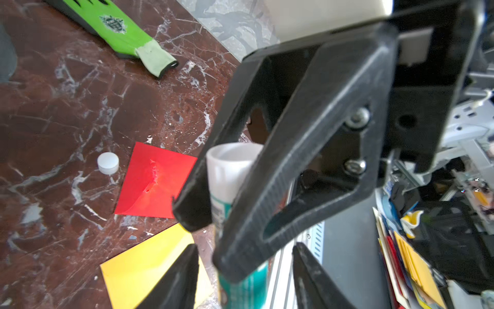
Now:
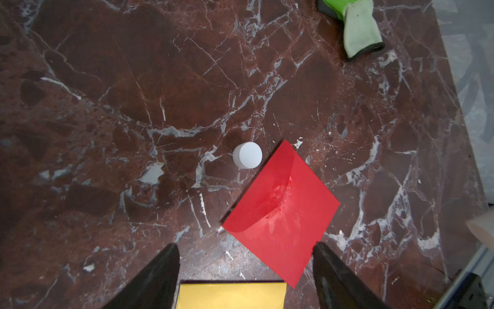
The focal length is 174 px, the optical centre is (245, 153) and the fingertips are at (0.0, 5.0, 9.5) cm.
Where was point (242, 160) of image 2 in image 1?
[108, 169]
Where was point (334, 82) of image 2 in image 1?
[157, 94]
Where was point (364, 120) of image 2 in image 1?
[191, 106]
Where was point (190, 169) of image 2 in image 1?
[66, 194]
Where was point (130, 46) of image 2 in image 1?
out of view
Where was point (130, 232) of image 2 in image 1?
[33, 259]
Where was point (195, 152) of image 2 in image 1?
[64, 182]
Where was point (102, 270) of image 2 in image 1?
[21, 297]
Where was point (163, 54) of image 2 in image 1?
out of view
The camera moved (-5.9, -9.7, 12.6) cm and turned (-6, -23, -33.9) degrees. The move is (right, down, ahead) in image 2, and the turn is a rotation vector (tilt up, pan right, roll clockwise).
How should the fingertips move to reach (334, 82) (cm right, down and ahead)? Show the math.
In image 1: (157, 94)
Lens distortion: small, but non-square pixels can throw off triangulation
Estimated depth: about 23.6 cm
Right of the camera: about 12.1 cm
Down from the camera: about -9.1 cm
Offset = (right, down, depth) - fingertips = (12.1, -9.1, 23.6) - (0.0, 5.0, 9.5) = (12.1, -14.1, 14.1) cm
Between the fingers? no
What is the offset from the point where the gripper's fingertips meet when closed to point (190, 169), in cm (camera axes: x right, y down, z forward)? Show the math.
In image 1: (66, 194)
Lens distortion: small
With the camera's turn undone = (66, 194) rotated by (6, 23, 33.9) degrees = (178, 105)
Parallax in y = 105 - 169 = -64 px
Pixels from centre = 105 - 153 = -48 px
Depth = (focal length * move down - pixels from centre * move ahead) / parallax = (174 * (-9.7) - (-48) * 12.6) / (-64) = (-1687.8 - (-604.8)) / (-64) = -1083 / (-64) = 16.9 cm
Right of the camera: about -5.4 cm
Down from the camera: about 1.4 cm
Offset = (right, down, depth) - fingertips = (-5.4, 1.4, 16.9) - (0.0, 5.0, 9.5) = (-5.4, -3.6, 7.4) cm
Between the fingers? no
